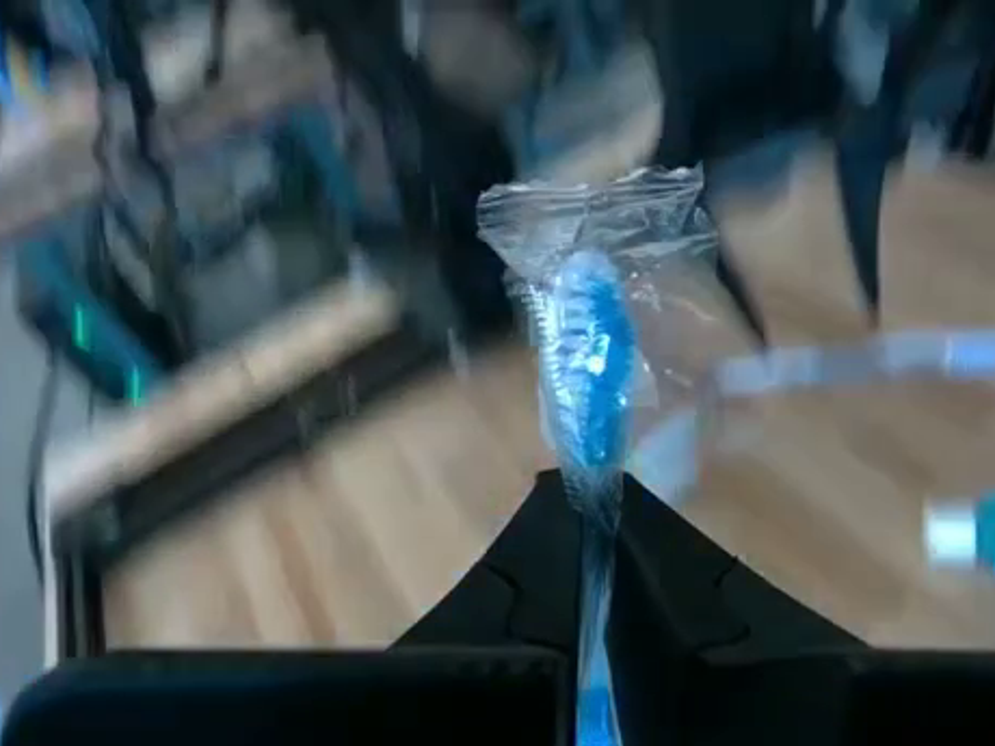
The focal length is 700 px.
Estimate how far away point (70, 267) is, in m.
1.320
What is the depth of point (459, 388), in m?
0.547
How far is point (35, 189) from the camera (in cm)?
127.5
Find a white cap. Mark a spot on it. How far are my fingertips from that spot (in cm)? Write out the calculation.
Where the fingertips would meet: pixel (590, 518), depth ~ 11.0 cm
White cap: pixel (950, 520), depth ~ 34.6 cm
Forward = object depth - fingertip depth = 34.6 - 11.0 = 23.6 cm
Right of the fingertips ~ 20.1 cm
Down from the fingertips ~ 4.3 cm
Total distance = sqrt(forward**2 + right**2 + down**2) = sqrt(23.6**2 + 20.1**2 + 4.3**2) = 31.3 cm
